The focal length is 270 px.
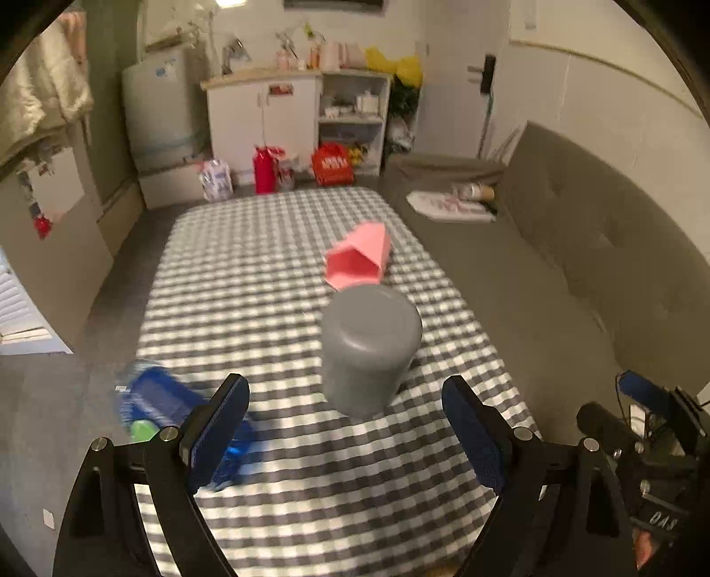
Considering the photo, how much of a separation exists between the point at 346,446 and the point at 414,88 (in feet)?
7.257

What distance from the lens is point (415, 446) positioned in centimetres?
20.7

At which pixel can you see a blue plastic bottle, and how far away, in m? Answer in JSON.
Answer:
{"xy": [169, 404], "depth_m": 0.151}

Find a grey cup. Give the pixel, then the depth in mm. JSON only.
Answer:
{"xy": [371, 351], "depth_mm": 160}

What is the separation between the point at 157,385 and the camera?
0.527 ft

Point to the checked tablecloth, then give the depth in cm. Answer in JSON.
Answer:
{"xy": [275, 275], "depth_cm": 34.0}

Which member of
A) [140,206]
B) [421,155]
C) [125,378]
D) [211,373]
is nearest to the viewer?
[125,378]

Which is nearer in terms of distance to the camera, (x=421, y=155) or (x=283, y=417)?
(x=283, y=417)

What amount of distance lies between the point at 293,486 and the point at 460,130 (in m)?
1.841

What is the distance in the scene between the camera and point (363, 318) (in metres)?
0.171

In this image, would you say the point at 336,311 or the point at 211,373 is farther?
the point at 211,373

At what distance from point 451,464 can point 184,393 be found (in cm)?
22.2

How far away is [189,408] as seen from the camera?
0.154 meters

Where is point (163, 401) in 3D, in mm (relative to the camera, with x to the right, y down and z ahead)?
(-127, 68, 152)

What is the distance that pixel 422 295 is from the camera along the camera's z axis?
0.330 meters

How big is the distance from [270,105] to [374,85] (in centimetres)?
79.4

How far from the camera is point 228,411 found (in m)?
0.087

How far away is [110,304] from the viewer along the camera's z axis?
3.010 ft

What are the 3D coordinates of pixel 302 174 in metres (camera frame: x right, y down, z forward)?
(-0.293, -0.886, 1.713)

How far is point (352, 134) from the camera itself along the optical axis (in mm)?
1796

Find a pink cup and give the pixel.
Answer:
(360, 262)
